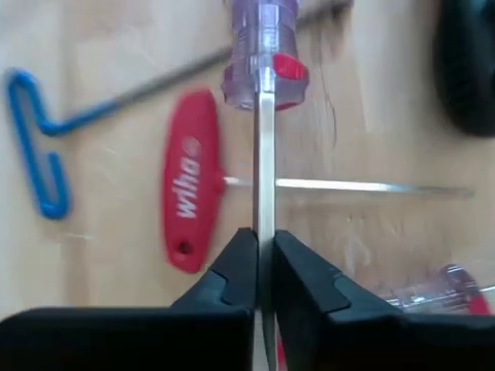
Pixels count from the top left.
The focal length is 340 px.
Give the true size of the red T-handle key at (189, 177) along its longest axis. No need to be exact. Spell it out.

eight centimetres

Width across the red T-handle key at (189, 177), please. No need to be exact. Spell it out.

three centimetres

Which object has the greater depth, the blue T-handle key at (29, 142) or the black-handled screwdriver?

the blue T-handle key

